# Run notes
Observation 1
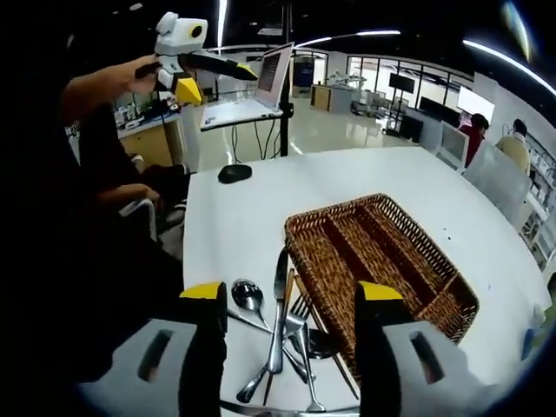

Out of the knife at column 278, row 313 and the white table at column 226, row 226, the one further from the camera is the white table.
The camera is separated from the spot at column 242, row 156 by 2457 millimeters.
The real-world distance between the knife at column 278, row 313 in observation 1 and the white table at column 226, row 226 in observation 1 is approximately 214 millimeters.
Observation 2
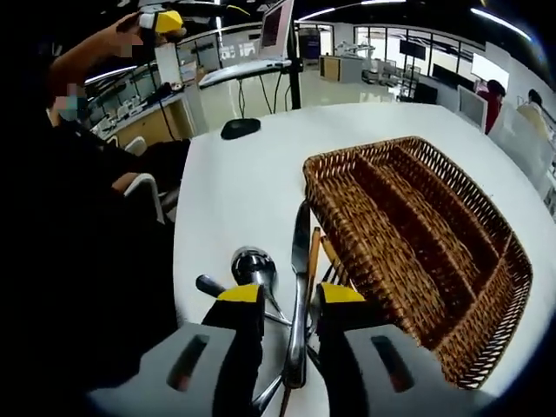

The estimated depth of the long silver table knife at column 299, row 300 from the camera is 162 millimeters.
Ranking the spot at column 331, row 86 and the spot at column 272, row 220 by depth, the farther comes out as the spot at column 331, row 86.
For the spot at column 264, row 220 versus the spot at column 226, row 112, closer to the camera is the spot at column 264, row 220.
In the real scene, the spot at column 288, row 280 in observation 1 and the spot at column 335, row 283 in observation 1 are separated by 77 millimeters, point to point.
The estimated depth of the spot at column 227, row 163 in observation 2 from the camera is 343 millimeters.
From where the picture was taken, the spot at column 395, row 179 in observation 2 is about 262 millimeters away.
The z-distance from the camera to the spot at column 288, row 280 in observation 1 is 281 millimeters.
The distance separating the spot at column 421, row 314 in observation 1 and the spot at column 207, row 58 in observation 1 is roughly 538 millimeters.
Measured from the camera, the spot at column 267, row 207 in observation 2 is 253 millimeters away.
